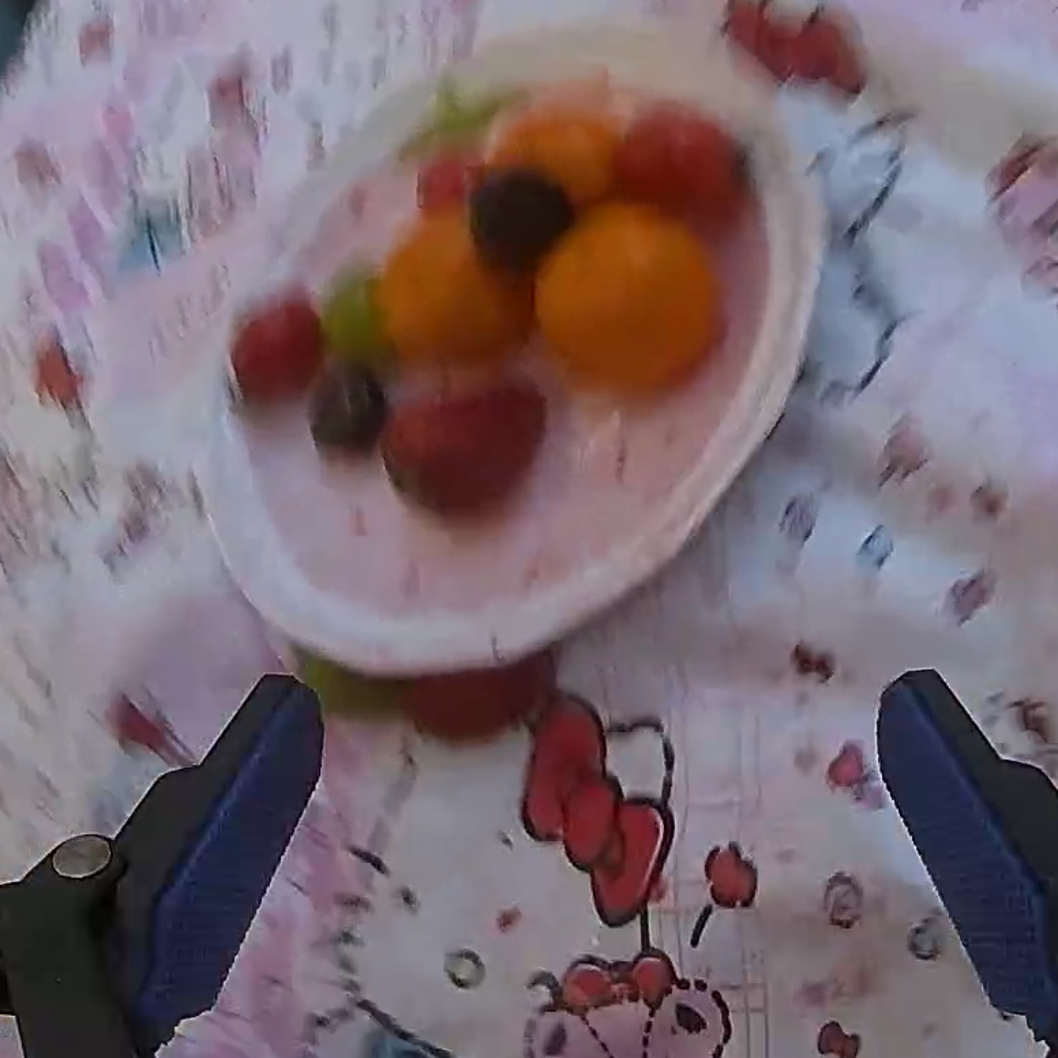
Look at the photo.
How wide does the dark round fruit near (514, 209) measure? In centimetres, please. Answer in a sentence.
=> For the dark round fruit near (514, 209), the width is 2.4 centimetres.
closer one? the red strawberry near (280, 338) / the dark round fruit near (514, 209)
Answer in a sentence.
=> Between the dark round fruit near (514, 209) and the red strawberry near (280, 338), the nearer to the camera turns out to be the dark round fruit.
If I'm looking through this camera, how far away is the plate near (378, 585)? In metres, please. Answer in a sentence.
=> Seen from the camera, the plate near (378, 585) lies at a depth of 0.218 metres.
